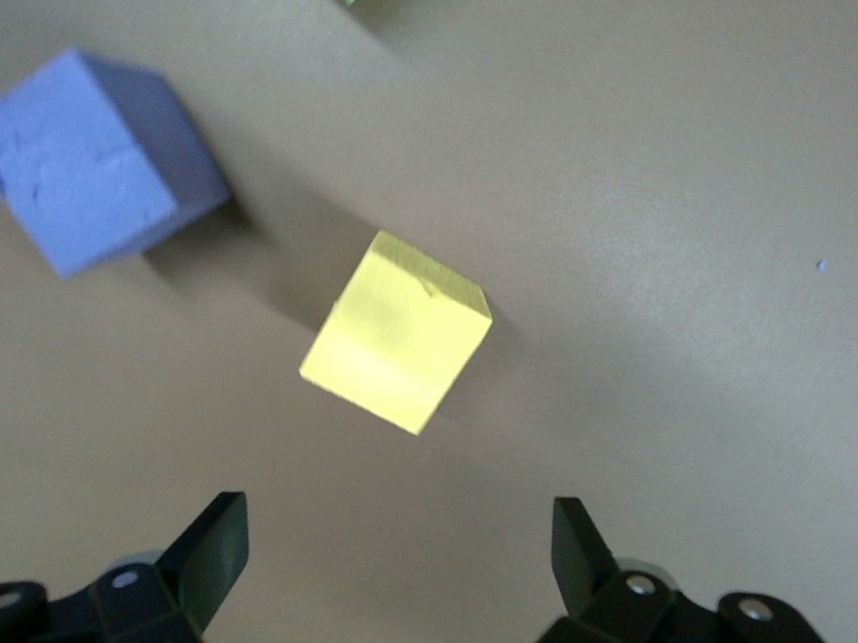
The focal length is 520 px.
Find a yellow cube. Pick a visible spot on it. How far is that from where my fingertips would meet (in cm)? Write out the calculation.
Where the fingertips would meet: pixel (400, 523), depth ≈ 16.4 cm
Yellow cube: pixel (397, 334), depth ≈ 21.6 cm
Forward = object depth − fingertip depth = 21.6 − 16.4 = 5.2 cm
Right of the fingertips ≈ -0.4 cm
Down from the fingertips ≈ -5.9 cm
Straight-line distance = √(forward² + right² + down²) = √(5.2² + (-0.4)² + (-5.9)²) = 7.9 cm
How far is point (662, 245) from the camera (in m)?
0.26
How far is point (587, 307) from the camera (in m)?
0.28
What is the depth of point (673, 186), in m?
0.25
